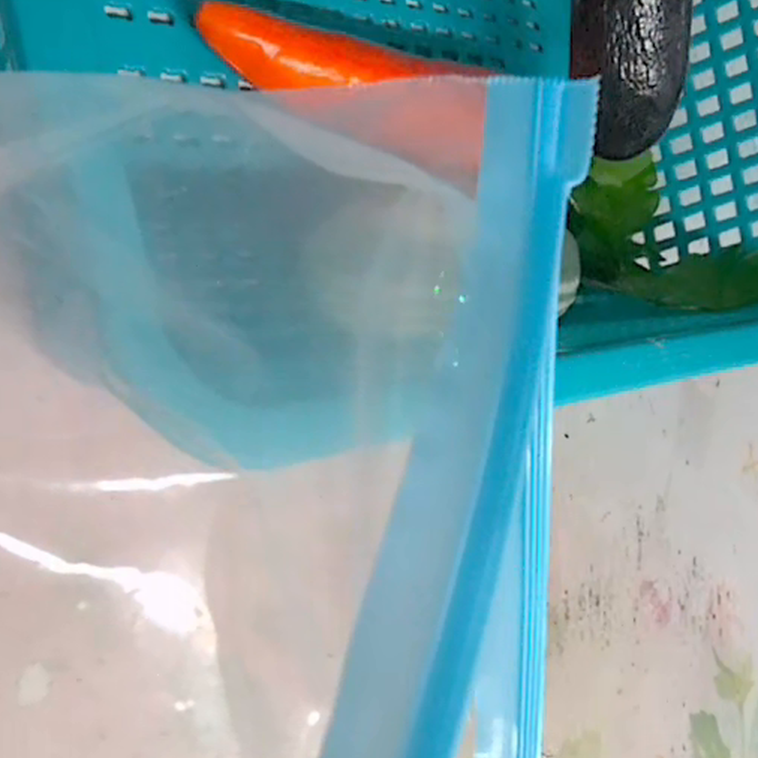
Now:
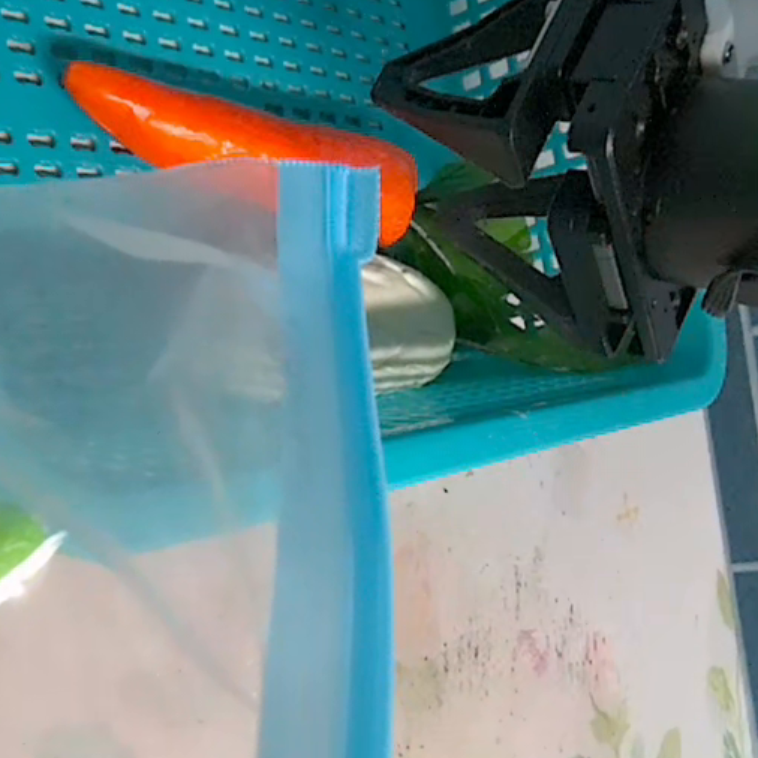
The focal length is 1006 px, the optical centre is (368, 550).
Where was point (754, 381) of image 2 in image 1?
out of view
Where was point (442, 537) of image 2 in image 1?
[563, 482]
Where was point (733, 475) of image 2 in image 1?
out of view
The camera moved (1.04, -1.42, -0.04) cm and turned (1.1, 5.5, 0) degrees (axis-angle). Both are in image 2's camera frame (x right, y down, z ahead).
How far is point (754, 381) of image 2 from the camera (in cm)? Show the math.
Same point in image 1: out of view, so can't triangulate
Depth by eye ~ 72.4 cm
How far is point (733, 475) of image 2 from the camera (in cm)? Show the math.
Same point in image 1: out of view, so can't triangulate
Depth by eye ~ 74.6 cm
